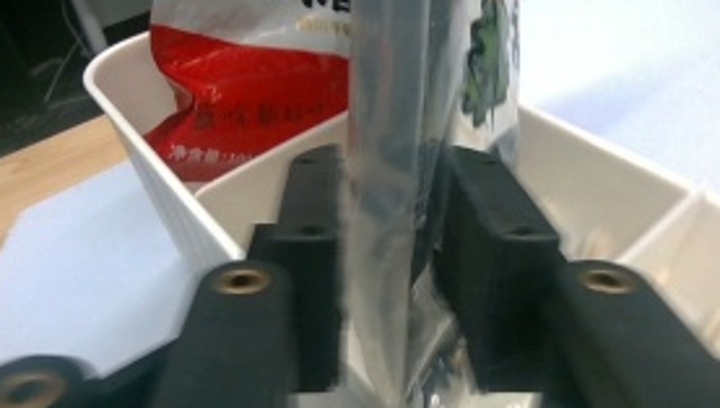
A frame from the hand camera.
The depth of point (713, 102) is 31 centimeters.
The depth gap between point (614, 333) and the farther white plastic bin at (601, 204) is 15 centimeters.
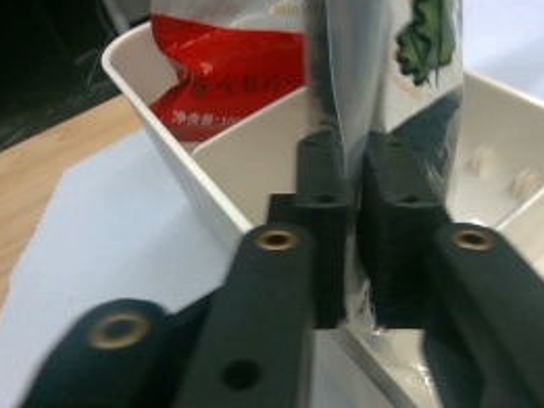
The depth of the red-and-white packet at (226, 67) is 20 centimeters.
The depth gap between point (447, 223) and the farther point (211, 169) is 11 centimeters.
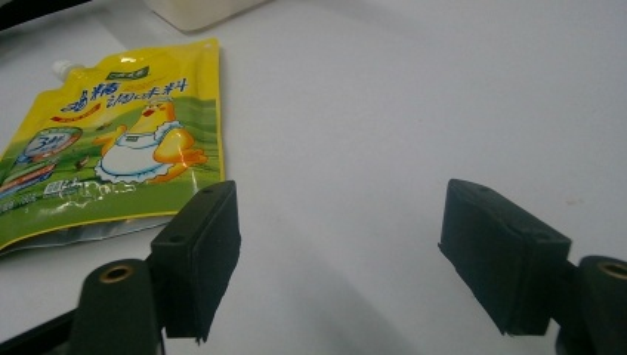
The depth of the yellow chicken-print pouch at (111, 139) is 20 centimeters.
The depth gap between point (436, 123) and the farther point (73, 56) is 13 centimeters.
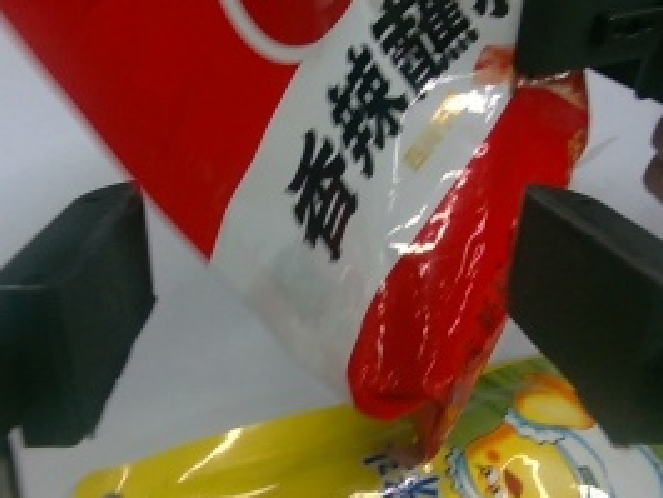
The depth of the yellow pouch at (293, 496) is 15 centimeters.
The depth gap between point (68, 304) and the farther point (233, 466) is 9 centimeters.
